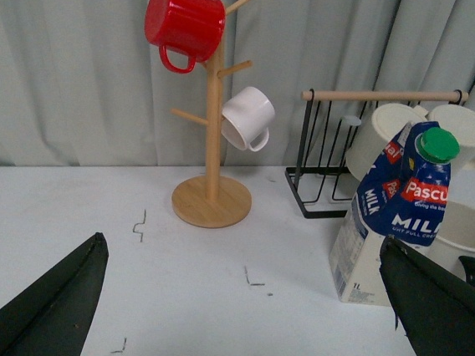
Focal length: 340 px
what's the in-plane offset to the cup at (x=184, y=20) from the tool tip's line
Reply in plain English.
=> Move the gripper 3.2 cm to the left and 2.8 cm up.
